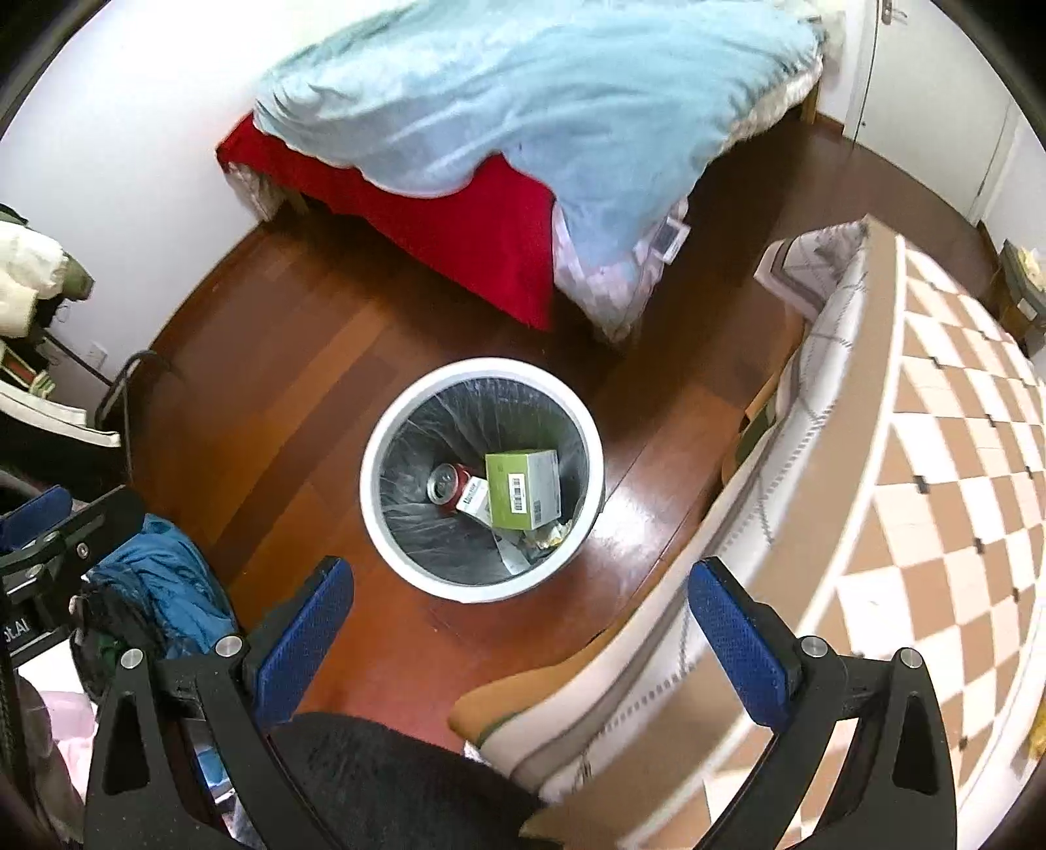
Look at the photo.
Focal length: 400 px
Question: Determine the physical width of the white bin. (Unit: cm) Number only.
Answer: 25.3

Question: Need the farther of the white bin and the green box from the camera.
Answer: green box

